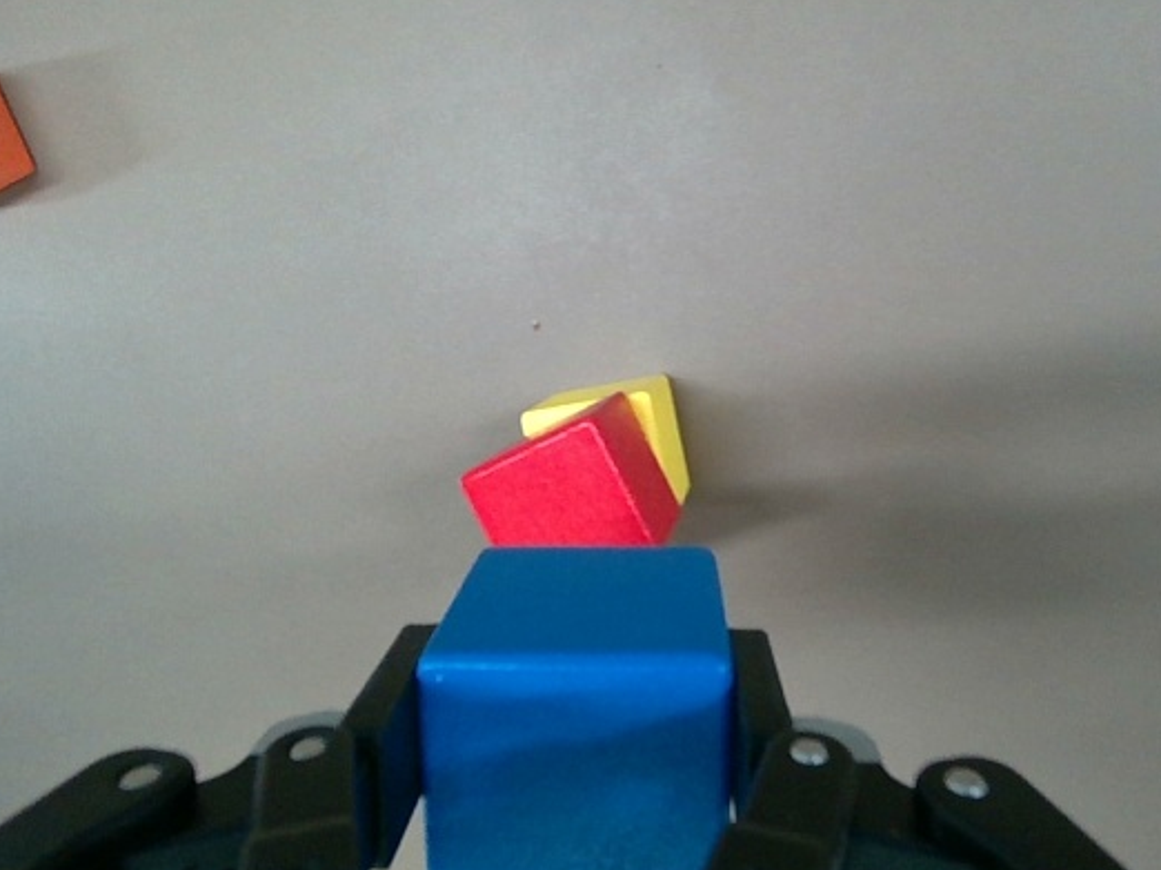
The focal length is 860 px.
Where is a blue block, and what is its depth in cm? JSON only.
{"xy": [574, 706], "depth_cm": 12.8}
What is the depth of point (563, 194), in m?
0.350
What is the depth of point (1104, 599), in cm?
33.4
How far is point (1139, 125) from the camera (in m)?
0.313
